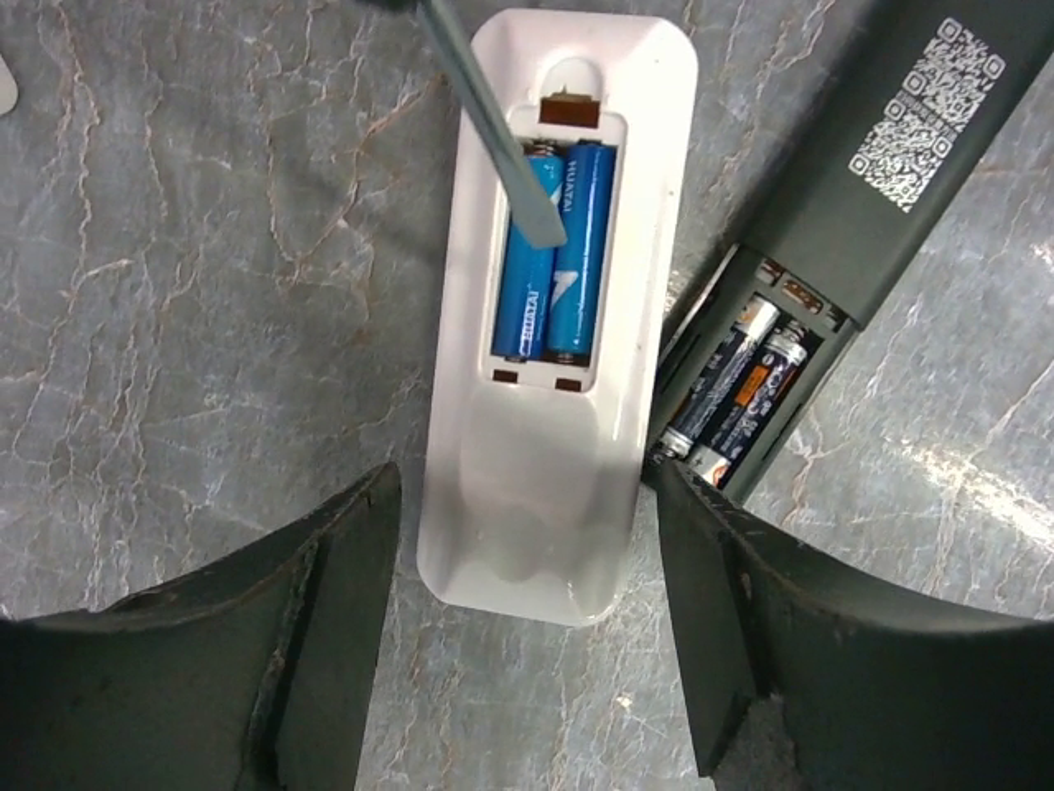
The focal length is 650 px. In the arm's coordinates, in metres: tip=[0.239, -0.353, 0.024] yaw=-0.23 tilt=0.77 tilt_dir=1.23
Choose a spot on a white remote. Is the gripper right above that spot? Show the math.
White remote: at (544, 495)
Where the gripper would land: (527, 481)
Error right in the picture ≈ 0.002 m
Error up in the picture ≈ -0.001 m
Picture right, in the arm's axes = (cos(yaw), sin(yaw)) = (cos(-0.23), sin(-0.23)) = (0.974, -0.228)
Picture up, in the arm's axes = (-sin(yaw), cos(yaw)) = (0.228, 0.974)
Move = error right × picture right + error up × picture up = 0.002 × (0.974, -0.228) + (-0.001) × (0.228, 0.974) = (0.002, -0.001) m
Target = tip + move = (0.239, -0.353) + (0.002, -0.001) = (0.241, -0.354) m
Length of the move = √(0.002² + (-0.001)²) = 0.002 m
Lined up (within 0.02 m)? 0.002 < 0.02, so yes
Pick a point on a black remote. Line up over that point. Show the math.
Black remote: at (923, 132)
Where the gripper would land: (527, 481)
Error right in the picture ≈ 0.093 m
Error up in the picture ≈ 0.079 m
Picture right, in the arm's axes = (cos(yaw), sin(yaw)) = (cos(-0.23), sin(-0.23)) = (0.974, -0.228)
Picture up, in the arm's axes = (-sin(yaw), cos(yaw)) = (0.228, 0.974)
Move = error right × picture right + error up × picture up = 0.093 × (0.974, -0.228) + 0.079 × (0.228, 0.974) = (0.109, 0.056) m
Target = tip + move = (0.239, -0.353) + (0.109, 0.056) = (0.348, -0.297) m
Length of the move = √(0.109² + 0.056²) = 0.123 m
Already lined up (within 0.02 m)? 0.123 ≥ 0.02, so no
